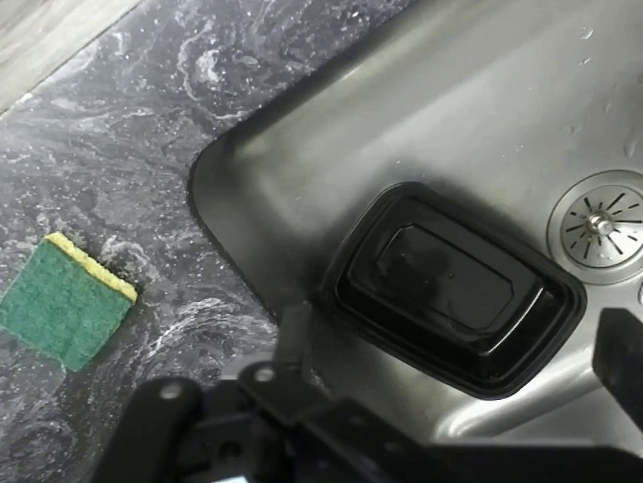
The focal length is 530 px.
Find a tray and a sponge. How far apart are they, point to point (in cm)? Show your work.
Tray: pixel (449, 275), depth ≈ 50.9 cm
Sponge: pixel (65, 308), depth ≈ 35.8 cm
Gap across the image ≈ 28.8 cm
Depth gap = 50.9 − 35.8 = 15.1 cm
Total distance = √(gap across the image² + depth gap²) = √(28.8² + 15.1²) = 32.5 cm
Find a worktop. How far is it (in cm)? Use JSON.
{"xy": [124, 121], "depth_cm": 32.6}
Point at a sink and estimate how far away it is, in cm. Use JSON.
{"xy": [460, 121], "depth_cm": 47.6}
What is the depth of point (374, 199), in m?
0.50
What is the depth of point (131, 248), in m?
0.36
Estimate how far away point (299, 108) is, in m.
0.47
